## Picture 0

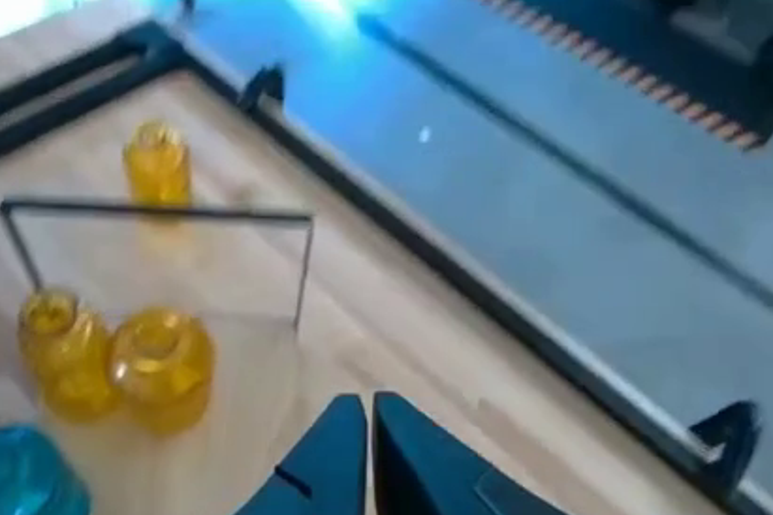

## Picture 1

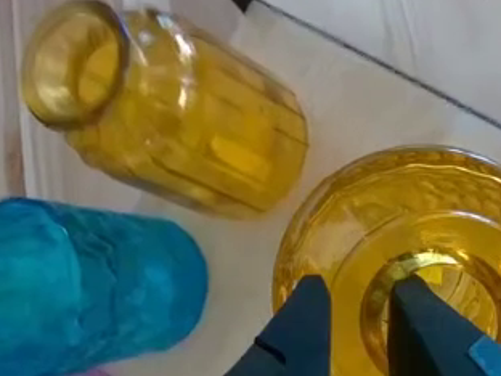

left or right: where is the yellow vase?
Left
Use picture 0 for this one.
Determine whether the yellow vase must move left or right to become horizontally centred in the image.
Right
